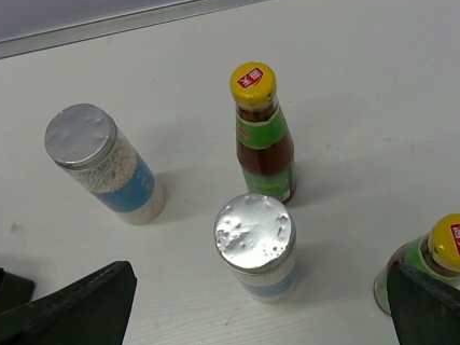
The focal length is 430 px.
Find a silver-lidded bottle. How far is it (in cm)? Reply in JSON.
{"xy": [85, 142], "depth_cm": 33.9}
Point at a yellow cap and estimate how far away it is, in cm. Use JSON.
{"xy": [459, 243], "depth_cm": 24.0}
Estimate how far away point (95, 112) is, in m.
0.347
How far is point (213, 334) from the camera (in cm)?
42.0
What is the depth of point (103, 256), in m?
0.462
